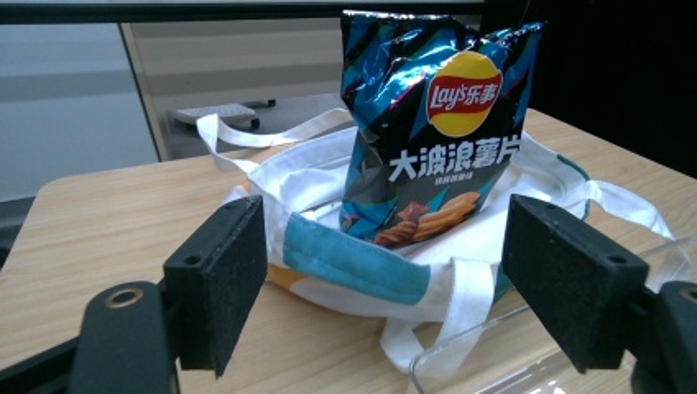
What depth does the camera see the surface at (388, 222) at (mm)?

It's about 278 millimeters away.

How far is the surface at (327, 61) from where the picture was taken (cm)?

Estimated at 149.1 centimeters.

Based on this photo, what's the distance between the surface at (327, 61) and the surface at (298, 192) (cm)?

~126.3 centimeters

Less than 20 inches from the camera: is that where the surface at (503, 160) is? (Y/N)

Y

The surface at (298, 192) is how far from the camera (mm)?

It's about 361 millimeters away.

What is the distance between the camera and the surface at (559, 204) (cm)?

About 31.4 centimeters.

